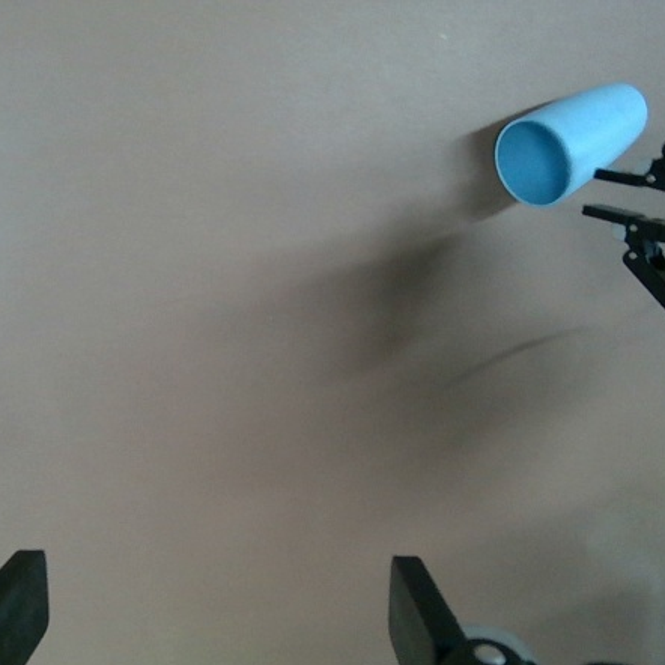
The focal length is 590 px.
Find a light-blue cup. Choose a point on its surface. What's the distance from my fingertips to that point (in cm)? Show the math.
Where the fingertips would meet: pixel (219, 588), depth ~ 16.4 cm
Light-blue cup: pixel (549, 151), depth ~ 47.4 cm
Ahead = object depth - fingertip depth = 47.4 - 16.4 = 31.0 cm
Right of the fingertips ~ 25.1 cm
Down from the fingertips ~ -24.0 cm
Straight-line distance = sqrt(ahead**2 + right**2 + down**2) = sqrt(31.0**2 + 25.1**2 + (-24.0)**2) = 46.6 cm
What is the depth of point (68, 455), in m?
0.521
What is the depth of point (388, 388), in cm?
56.6
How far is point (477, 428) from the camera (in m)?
0.599
